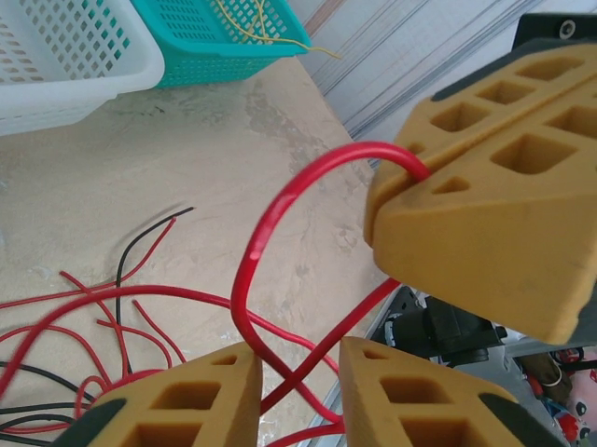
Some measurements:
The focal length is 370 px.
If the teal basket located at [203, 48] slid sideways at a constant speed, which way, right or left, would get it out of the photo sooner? Left.
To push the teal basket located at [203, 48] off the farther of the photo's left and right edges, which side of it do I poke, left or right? Left.
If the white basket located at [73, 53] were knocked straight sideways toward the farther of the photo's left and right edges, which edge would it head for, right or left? Right.
